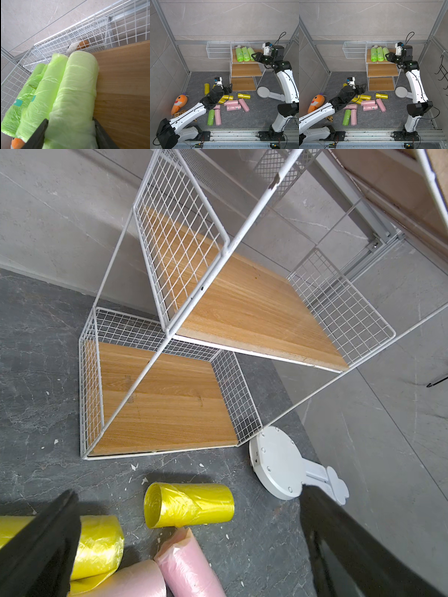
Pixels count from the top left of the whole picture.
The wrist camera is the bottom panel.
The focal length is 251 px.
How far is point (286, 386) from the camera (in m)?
0.781
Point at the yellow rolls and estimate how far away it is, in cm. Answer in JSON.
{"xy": [189, 504], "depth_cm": 33.0}
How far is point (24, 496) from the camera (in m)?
0.282
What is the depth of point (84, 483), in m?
0.322
